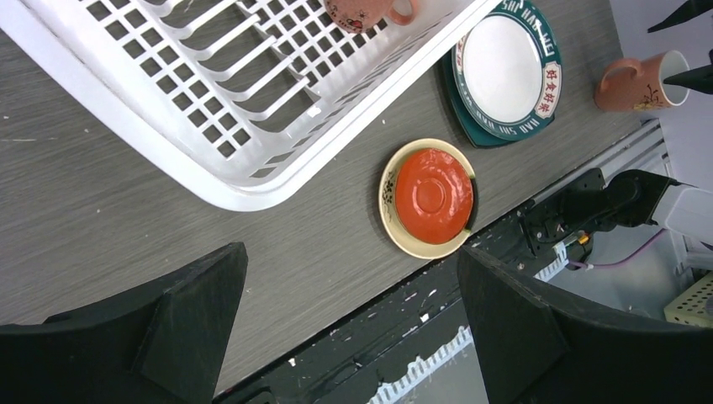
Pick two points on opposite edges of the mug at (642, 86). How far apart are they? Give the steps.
Real size ~ 7.7 cm
Endpoints: (638, 60), (646, 109)
Apparent size = sqrt((646 - 638)**2 + (109 - 60)**2) = 50 px
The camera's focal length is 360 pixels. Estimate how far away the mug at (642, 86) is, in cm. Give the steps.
Distance = focal length * real size / apparent size = 360 * 7.7 / 50 = 55.4 cm
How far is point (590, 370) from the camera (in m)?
0.063
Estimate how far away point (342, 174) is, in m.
0.429
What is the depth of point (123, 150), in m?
0.337
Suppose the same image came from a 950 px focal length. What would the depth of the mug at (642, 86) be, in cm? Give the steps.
Distance = focal length * real size / apparent size = 950 * 7.7 / 50 = 146.3 cm
